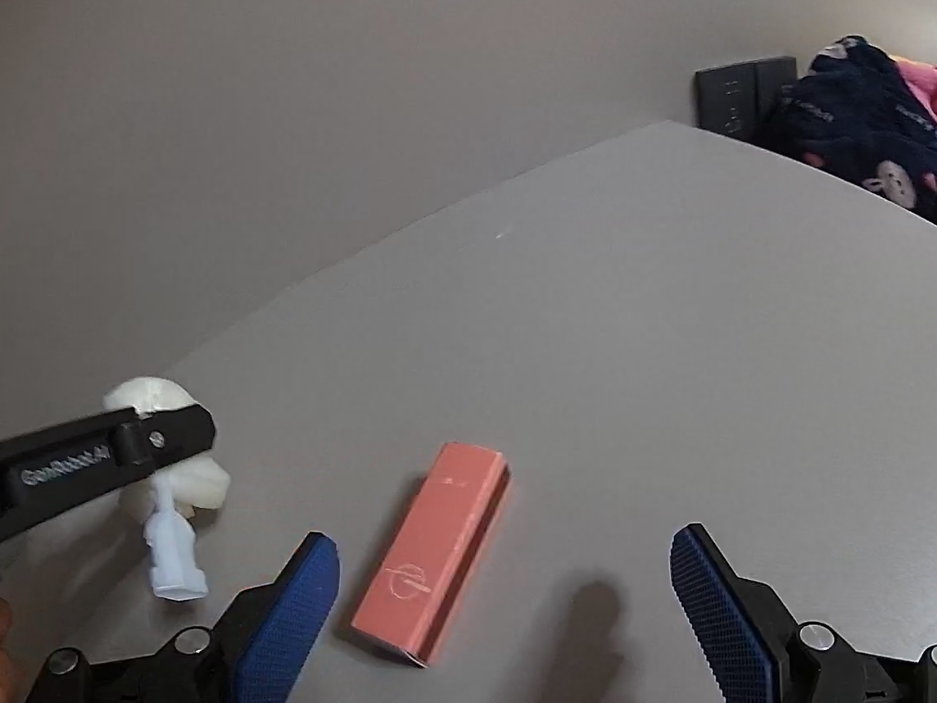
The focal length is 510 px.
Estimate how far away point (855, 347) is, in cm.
16.8
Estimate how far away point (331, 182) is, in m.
0.270
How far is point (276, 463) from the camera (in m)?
0.198
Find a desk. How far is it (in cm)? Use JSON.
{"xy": [746, 344], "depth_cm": 18.3}
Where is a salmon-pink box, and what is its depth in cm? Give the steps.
Pixel: (431, 554)
Edges: (396, 531), (473, 566)
Span in the image = sqrt((473 - 396)^2 + (566 - 531)^2) = 85 px
Real span: about 2.4 cm
Depth = focal length * real span / span in the image = 510 * 2.4 / 85 = 14.4 cm
